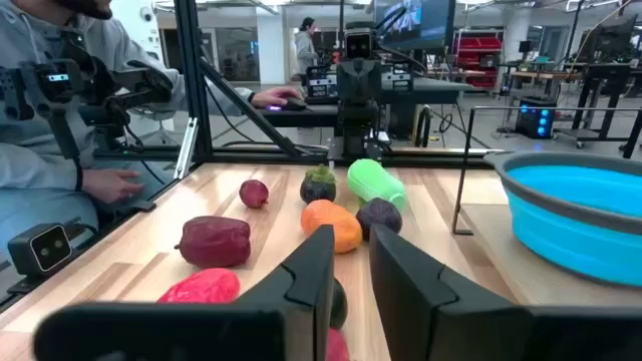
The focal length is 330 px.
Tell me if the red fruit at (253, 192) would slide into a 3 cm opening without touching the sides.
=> no
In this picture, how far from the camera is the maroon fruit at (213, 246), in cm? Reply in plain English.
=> In camera coordinates, the maroon fruit at (213, 246) has a depth of 37.1 cm.
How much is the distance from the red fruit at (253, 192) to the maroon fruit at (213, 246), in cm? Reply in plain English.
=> The red fruit at (253, 192) and the maroon fruit at (213, 246) are 17.3 cm apart.
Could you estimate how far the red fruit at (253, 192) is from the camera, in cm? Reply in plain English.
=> In this image, the depth of the red fruit at (253, 192) is roughly 53.5 cm.
